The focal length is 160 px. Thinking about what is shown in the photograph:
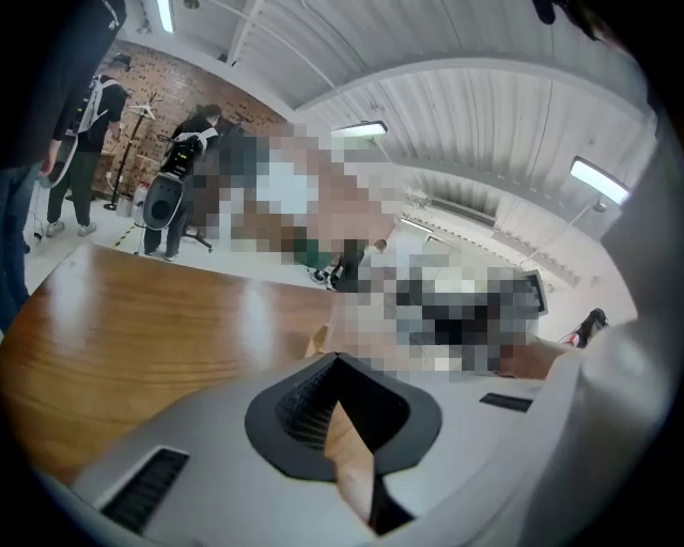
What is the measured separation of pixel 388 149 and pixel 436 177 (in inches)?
40.86

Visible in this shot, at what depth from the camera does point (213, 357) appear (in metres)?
0.195

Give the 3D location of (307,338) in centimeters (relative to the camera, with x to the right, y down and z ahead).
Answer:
(-7.8, 17.0, 37.4)

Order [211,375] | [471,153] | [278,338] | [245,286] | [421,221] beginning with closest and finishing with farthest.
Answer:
[211,375] < [278,338] < [245,286] < [471,153] < [421,221]

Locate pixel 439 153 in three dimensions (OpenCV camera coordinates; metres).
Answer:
(1.511, -1.745, 1.881)

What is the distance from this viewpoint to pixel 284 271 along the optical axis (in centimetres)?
252.9

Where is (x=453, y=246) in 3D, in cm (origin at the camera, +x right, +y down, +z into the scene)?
(339.2, -68.1, 417.5)

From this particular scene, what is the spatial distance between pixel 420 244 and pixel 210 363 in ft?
17.926

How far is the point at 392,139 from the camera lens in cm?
216.7

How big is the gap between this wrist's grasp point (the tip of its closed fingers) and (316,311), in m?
0.429

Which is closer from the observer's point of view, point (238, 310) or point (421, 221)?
point (238, 310)

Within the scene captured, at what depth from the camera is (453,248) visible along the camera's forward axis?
4166mm

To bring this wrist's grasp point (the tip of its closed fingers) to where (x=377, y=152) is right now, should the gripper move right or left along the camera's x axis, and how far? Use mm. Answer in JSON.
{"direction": "right", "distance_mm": 772}

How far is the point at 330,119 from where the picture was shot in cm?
225.8

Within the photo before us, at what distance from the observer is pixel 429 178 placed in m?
2.668

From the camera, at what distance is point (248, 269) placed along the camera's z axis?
1.947 metres

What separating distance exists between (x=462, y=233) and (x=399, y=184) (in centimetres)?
231.3

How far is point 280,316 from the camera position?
15.58 inches

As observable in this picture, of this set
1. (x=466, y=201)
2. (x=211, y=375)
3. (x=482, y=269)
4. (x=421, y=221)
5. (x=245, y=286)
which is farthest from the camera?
(x=421, y=221)

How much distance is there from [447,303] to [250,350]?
0.315m

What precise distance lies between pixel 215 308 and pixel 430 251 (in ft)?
17.448

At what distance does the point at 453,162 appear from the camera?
6.153ft

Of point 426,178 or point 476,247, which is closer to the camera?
point 426,178

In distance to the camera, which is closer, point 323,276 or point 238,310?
point 238,310

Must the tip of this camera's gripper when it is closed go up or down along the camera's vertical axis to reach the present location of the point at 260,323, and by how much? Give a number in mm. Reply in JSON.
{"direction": "down", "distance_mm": 69}

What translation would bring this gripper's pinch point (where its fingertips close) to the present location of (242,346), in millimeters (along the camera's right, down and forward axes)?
(-182, 86, 138)

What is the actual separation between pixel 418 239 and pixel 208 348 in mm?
5515
